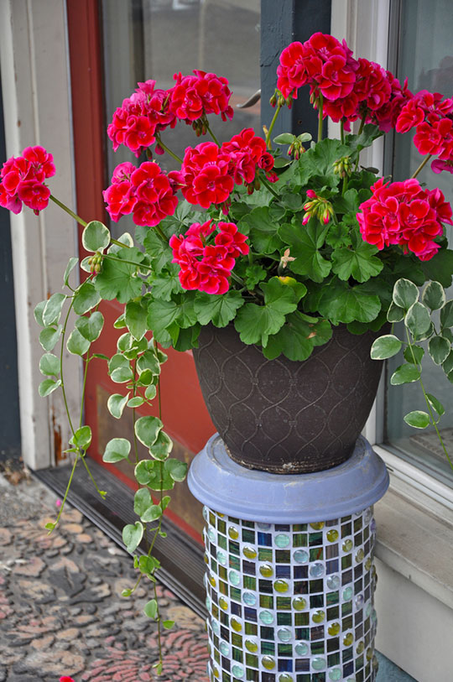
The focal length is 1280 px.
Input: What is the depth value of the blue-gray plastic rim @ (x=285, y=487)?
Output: 203.4 cm
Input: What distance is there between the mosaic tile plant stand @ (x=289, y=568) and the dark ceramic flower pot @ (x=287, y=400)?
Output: 28.0 cm
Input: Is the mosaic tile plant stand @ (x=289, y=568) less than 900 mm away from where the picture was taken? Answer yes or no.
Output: no
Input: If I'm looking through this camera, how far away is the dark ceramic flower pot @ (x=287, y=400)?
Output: 199.5 cm
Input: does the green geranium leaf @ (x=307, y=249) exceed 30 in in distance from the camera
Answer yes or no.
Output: yes
